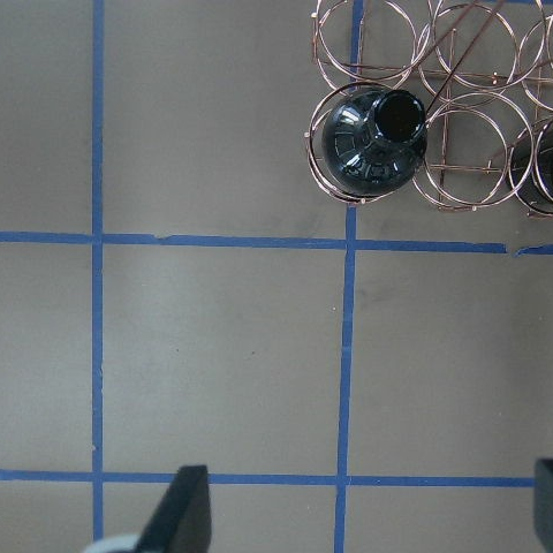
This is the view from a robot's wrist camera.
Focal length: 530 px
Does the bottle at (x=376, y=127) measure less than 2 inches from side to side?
nope
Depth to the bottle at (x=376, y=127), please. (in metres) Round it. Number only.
0.26
